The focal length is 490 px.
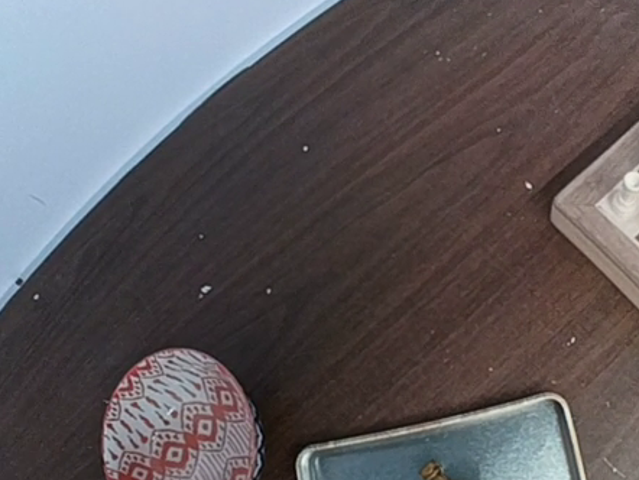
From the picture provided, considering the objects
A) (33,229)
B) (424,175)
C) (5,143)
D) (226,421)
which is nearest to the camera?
(226,421)

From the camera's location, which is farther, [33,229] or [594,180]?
[33,229]

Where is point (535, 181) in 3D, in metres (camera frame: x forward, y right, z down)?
(0.318, 0.151, -0.043)

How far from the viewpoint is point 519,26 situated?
38.3cm

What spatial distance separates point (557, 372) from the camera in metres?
0.261

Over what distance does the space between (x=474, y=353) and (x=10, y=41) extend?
0.432 meters

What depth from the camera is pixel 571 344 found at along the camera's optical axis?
0.869 ft

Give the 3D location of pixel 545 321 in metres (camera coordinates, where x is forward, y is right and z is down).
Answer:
(0.277, 0.140, 0.050)

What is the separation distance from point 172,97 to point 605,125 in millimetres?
399

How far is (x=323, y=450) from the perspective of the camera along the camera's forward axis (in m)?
0.287

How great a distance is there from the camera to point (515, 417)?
10.14 inches

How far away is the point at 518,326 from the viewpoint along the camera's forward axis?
28.2 cm

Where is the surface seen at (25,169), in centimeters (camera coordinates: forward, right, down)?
(41.7, -28.8, -7.2)

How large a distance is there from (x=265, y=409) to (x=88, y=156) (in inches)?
12.37

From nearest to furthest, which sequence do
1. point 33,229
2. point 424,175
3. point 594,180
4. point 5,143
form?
point 594,180
point 424,175
point 5,143
point 33,229

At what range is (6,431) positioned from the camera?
15.26 inches

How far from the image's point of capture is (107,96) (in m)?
0.428

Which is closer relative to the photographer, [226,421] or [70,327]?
[226,421]

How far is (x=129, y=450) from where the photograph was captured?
292 millimetres

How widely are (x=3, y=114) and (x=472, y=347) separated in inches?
16.90

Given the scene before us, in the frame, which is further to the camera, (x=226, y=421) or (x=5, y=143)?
(x=5, y=143)

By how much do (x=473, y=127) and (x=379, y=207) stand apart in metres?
0.096

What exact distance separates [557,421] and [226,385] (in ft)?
0.684
